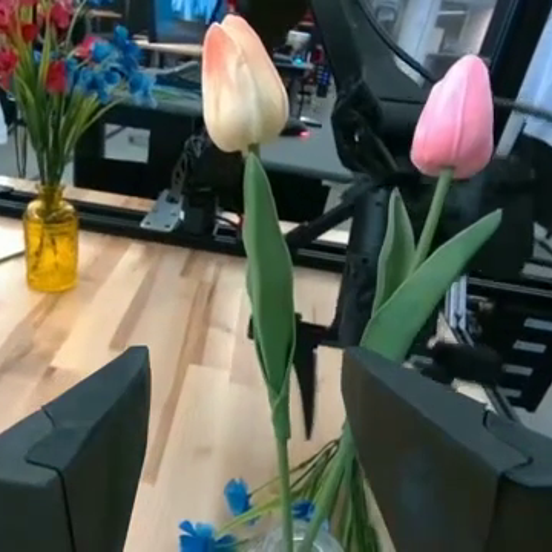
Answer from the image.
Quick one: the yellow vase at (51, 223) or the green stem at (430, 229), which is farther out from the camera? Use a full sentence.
In terms of distance to the camera, between the green stem at (430, 229) and the yellow vase at (51, 223) the larger belongs to the yellow vase.
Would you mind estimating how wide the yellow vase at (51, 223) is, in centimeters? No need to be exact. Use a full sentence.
The real-world width of the yellow vase at (51, 223) is close to 6 cm.
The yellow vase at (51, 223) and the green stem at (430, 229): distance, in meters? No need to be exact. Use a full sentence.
The straight-line distance between the yellow vase at (51, 223) and the green stem at (430, 229) is 0.46 m.
